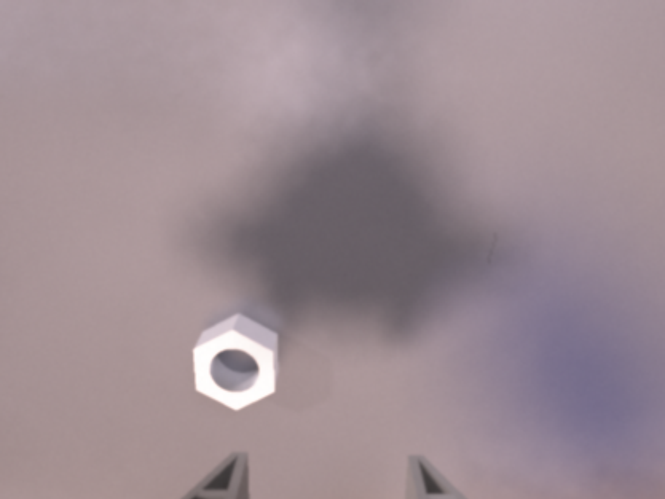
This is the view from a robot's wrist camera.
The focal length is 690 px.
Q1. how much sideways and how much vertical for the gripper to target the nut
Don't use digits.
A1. Twenty-one millimetres left, four millimetres up.

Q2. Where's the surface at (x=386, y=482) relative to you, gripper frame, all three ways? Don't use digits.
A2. Thirteen millimetres right, twenty-five millimetres down, thirty-one millimetres forward.

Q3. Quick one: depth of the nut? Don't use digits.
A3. One hundred forty-nine millimetres.

